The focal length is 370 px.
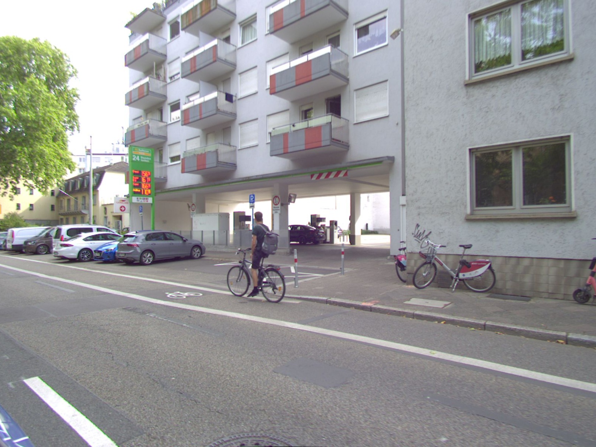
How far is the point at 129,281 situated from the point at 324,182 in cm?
1163

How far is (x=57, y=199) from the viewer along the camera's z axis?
6709 cm

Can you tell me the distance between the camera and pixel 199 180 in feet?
76.2

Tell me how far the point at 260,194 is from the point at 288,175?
8547 millimetres

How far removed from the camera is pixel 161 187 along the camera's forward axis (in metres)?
26.3

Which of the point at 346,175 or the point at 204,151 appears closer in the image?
the point at 346,175

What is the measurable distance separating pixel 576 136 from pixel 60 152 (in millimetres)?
53697

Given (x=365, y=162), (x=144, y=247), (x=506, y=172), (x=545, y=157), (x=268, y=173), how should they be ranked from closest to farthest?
(x=545, y=157) < (x=506, y=172) < (x=365, y=162) < (x=144, y=247) < (x=268, y=173)

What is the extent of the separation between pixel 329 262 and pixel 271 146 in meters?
7.24

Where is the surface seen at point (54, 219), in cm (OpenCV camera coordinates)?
(-4462, -74, 6665)

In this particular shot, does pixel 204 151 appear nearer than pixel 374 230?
Yes

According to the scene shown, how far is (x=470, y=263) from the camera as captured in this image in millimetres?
7892

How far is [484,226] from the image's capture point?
8.04 metres

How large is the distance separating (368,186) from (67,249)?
16.5 metres

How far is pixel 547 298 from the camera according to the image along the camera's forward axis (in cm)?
720

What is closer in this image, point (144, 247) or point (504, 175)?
point (504, 175)

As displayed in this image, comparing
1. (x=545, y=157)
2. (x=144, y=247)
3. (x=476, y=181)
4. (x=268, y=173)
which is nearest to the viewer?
(x=476, y=181)

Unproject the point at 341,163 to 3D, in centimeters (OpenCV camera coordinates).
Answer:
(185, -246, 1584)

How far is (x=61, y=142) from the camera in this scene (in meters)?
52.7

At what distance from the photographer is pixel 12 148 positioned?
43416 millimetres

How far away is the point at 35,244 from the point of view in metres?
24.6

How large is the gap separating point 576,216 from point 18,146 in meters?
55.8

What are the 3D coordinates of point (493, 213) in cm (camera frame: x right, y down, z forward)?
(409, -21, 794)
